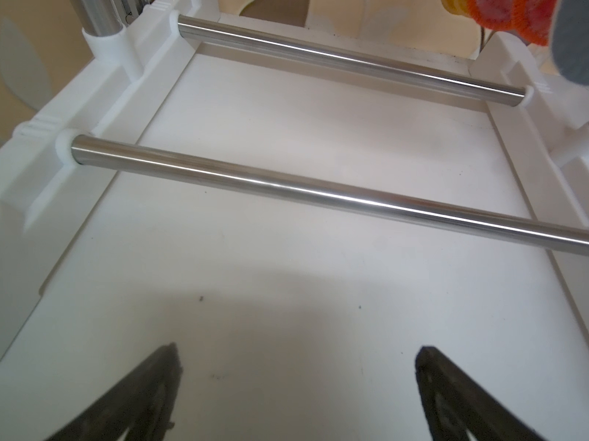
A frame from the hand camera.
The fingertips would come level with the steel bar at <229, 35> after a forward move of 20 cm.
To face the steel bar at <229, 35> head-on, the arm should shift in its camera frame up.
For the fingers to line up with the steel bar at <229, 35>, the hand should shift 6 cm to the left.
